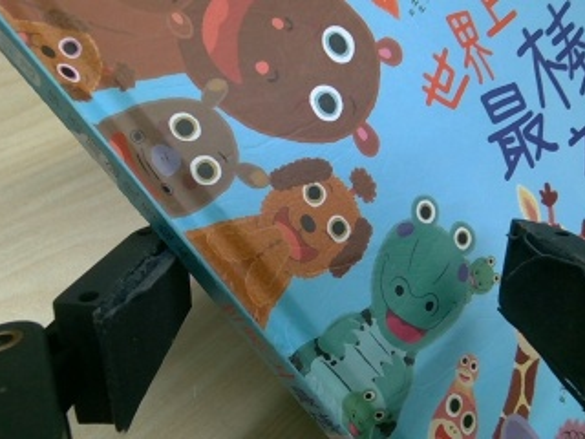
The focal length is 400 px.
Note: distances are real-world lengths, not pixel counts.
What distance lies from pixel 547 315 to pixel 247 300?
63 millimetres

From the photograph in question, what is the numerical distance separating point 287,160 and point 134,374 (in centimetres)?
5.3

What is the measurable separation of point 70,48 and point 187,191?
35mm

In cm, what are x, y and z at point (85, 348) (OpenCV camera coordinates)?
(-3.3, 2.0, 6.4)

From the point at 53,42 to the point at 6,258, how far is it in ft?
0.380

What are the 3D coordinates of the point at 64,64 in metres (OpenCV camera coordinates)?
(-0.043, -0.029, 0.077)

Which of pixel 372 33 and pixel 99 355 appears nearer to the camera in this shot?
pixel 99 355

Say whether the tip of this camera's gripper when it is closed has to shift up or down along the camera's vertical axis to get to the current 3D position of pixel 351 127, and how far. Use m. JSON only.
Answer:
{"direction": "up", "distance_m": 0.030}

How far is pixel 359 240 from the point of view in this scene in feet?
0.317

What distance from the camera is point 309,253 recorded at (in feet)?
0.302

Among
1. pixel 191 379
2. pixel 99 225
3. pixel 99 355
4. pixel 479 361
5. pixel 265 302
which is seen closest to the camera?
pixel 99 355

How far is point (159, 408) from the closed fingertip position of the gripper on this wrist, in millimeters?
88

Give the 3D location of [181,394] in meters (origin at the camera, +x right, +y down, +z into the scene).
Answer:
(-0.039, 0.062, 0.143)

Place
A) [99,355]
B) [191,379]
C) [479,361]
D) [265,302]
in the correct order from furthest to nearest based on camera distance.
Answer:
[191,379] > [479,361] > [265,302] > [99,355]

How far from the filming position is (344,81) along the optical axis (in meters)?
0.099

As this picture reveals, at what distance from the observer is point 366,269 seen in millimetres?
97

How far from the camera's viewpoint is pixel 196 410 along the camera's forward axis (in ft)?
0.464

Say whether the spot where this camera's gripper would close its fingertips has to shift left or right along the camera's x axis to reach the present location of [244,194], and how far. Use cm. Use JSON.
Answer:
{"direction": "left", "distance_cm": 2.5}

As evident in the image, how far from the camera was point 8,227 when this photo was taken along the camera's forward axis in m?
0.166

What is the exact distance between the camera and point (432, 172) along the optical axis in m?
0.108

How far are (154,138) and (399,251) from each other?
6.3cm

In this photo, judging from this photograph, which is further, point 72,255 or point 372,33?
point 72,255

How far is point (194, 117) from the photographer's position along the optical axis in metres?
0.085

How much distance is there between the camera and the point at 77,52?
3.09 inches

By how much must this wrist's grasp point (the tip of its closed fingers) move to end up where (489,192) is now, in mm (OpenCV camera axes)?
(45, -16, 5)

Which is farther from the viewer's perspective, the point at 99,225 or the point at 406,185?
the point at 99,225
